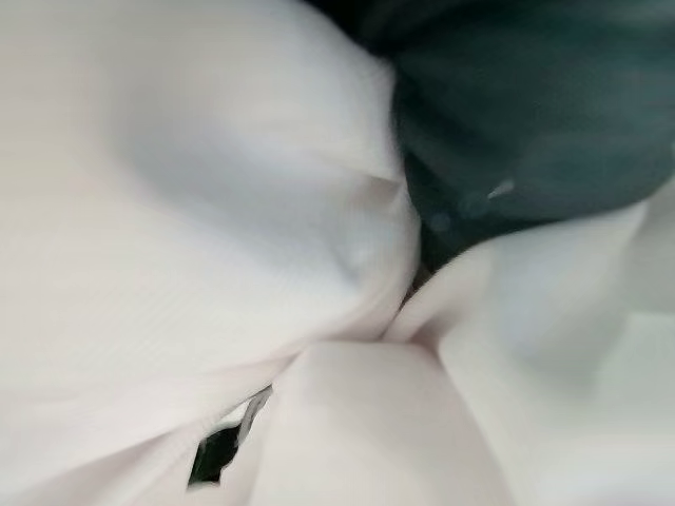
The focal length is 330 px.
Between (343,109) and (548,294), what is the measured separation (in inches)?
2.15

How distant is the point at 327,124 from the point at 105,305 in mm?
53

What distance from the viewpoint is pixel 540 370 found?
0.06 m

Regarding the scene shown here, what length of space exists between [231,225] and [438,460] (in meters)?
0.06

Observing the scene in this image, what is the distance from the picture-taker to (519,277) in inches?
2.63

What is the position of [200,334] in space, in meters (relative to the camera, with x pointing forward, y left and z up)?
(0.066, 0.029, -0.012)

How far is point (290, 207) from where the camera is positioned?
2.66 inches

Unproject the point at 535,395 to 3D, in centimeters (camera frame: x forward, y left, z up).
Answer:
(6.2, -3.6, -2.3)

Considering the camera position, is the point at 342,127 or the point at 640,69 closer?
the point at 640,69

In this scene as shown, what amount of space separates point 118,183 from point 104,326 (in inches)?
1.03

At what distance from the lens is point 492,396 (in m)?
0.07

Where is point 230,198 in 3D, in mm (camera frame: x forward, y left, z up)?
(63, 22, 14)

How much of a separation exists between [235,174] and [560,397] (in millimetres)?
73

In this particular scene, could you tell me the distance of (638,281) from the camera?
6.0cm

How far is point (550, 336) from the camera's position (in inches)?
2.53

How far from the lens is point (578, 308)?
0.209 ft

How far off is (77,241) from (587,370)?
0.306 feet

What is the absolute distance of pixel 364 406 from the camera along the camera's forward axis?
0.07 metres

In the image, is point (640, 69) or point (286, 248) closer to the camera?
point (640, 69)

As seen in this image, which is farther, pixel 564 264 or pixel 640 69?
pixel 564 264

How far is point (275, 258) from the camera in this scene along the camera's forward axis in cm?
6.5
